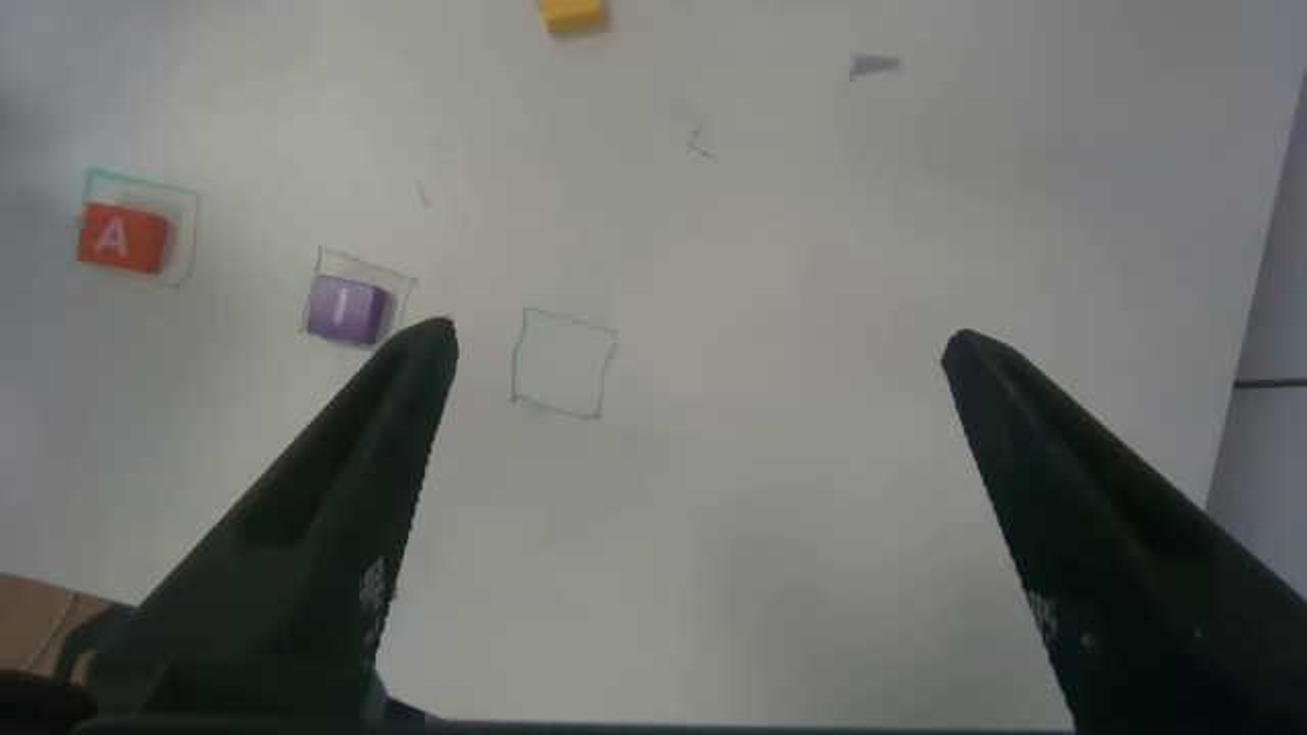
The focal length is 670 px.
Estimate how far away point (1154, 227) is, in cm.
36.4
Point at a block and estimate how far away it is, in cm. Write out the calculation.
Position in the image: (125, 233)
Edge pixels: (118, 268), (130, 208)
Apparent span = √((130 - 118)² + (268 - 208)²) = 61 px
Real span ≈ 3.0 cm
Depth = focal length · real span / apparent span = 670 · 3.0 / 61 = 33.0 cm
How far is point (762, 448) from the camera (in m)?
0.349
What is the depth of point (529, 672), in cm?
34.0
